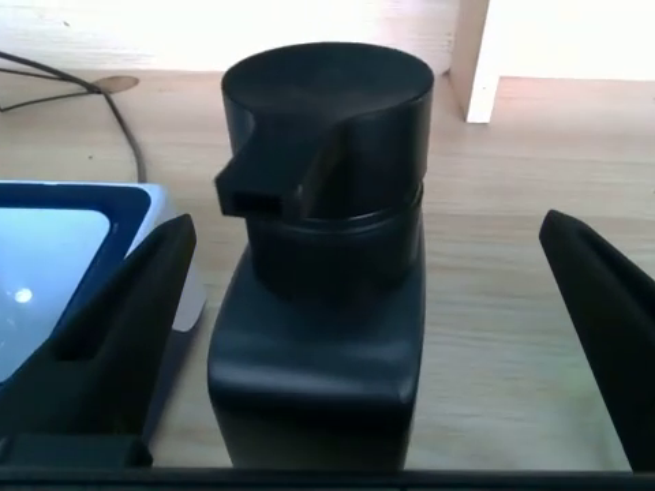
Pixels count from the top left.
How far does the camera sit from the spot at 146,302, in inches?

3.6 in

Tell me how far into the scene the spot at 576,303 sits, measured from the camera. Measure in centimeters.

10.4 cm

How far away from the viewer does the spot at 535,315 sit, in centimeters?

20.1 cm

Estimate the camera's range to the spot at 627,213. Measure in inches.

9.9 in

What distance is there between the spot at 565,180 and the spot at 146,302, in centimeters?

26.6 cm

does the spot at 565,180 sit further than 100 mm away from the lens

Yep

